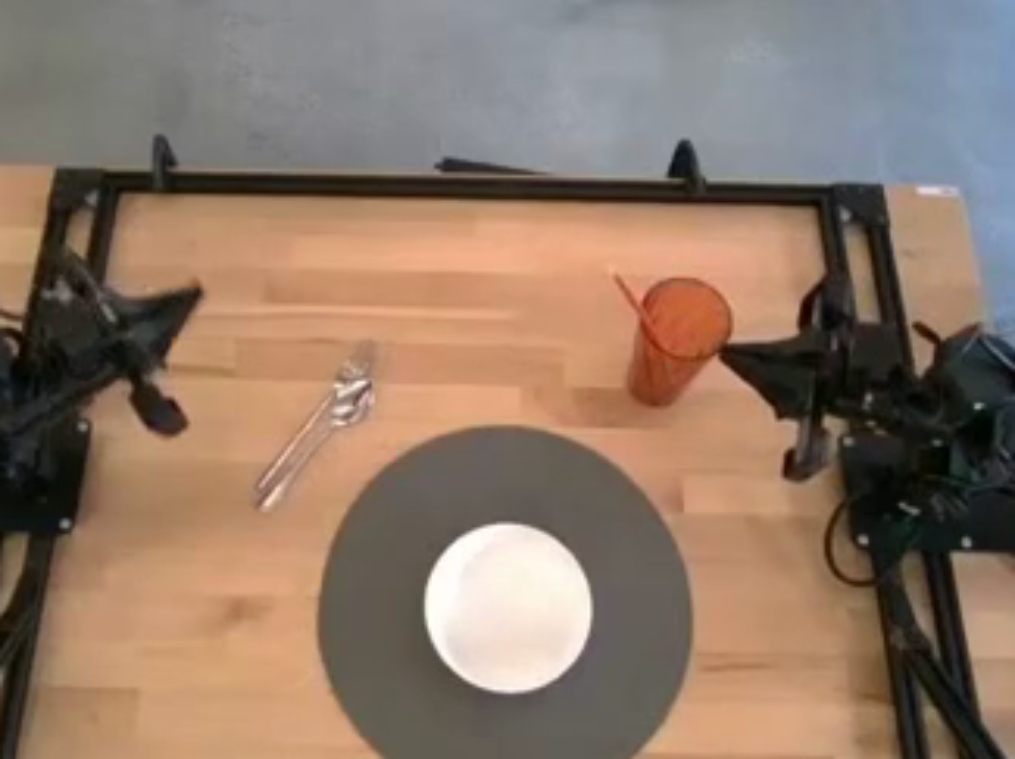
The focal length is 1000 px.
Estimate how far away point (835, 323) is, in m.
0.887
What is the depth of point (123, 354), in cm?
85.3
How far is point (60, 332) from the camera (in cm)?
79.4
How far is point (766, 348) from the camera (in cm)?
87.0
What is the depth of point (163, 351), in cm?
89.3
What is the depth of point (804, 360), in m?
0.879
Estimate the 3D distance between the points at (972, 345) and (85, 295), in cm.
73.6
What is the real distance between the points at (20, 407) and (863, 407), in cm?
69.9
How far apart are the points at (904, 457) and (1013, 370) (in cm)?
18.7
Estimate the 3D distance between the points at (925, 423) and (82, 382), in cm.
71.4
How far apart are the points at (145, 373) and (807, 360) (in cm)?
57.9
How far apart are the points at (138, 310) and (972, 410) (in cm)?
69.6
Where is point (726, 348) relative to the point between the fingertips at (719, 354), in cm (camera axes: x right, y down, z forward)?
0.4, -0.6, -0.4
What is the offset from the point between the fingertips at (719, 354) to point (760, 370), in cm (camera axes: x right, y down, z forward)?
3.1, 1.3, -1.7
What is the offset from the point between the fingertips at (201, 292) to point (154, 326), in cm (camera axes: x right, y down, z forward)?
-3.5, 3.1, -2.2
